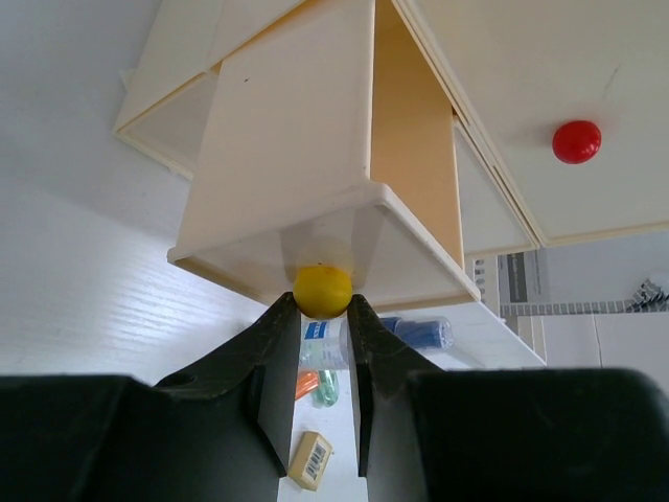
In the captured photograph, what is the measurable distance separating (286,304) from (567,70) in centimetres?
13.5

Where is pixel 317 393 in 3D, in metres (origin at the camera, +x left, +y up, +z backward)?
(0.015, -0.104, -0.311)

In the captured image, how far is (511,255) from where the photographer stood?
0.50 meters

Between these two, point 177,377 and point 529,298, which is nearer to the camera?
point 177,377

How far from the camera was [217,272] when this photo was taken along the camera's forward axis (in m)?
0.14

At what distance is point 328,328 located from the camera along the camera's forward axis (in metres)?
0.23

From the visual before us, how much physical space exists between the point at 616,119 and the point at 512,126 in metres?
0.04

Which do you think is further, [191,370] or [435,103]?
[435,103]

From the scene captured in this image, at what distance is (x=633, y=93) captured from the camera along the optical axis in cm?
15.9

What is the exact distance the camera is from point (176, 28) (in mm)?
213

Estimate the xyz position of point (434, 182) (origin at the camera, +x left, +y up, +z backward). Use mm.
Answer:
(-39, 30, -167)

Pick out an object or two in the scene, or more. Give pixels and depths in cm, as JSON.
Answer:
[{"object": "pulled-out drawer", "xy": [315, 157], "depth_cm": 10.6}]

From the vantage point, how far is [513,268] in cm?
49.9

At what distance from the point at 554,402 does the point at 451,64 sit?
152mm

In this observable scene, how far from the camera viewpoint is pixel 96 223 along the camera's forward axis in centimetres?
20.1

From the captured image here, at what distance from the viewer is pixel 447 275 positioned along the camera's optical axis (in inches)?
5.07

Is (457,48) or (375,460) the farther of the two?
(457,48)

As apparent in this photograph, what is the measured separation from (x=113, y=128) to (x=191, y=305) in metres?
0.10
